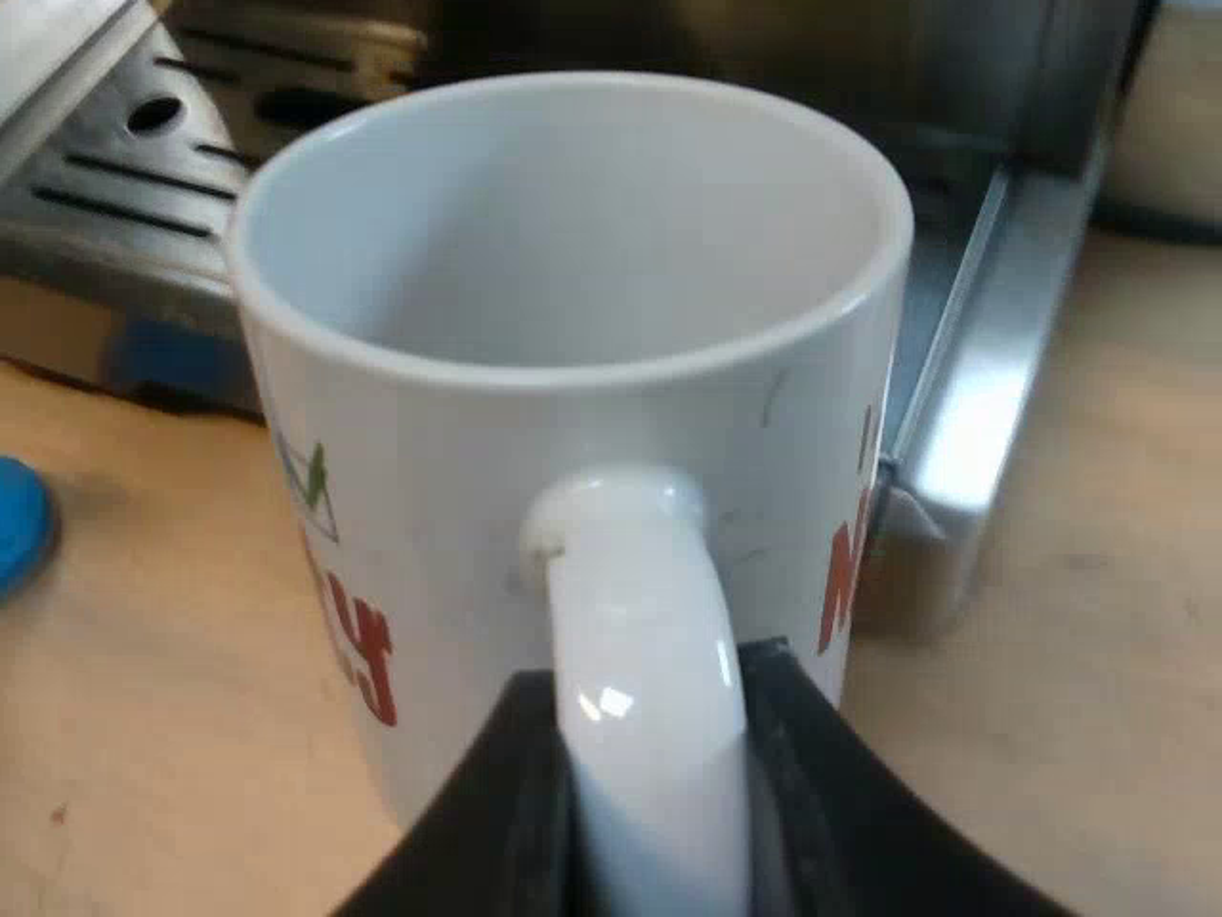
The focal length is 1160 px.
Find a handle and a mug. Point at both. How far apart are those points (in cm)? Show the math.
Handle: at (652, 715), depth ≈ 9.6 cm
Mug: at (569, 319), depth ≈ 17.7 cm
Gap across the image ≈ 4.5 cm
Depth gap = 17.7 - 9.6 = 8.1 cm
Straight-line distance = √(gap across the image² + depth gap²) = √(4.5² + 8.1²) = 9.3 cm
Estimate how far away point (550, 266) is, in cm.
17.4
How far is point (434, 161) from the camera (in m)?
0.164
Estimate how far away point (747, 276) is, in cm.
16.2
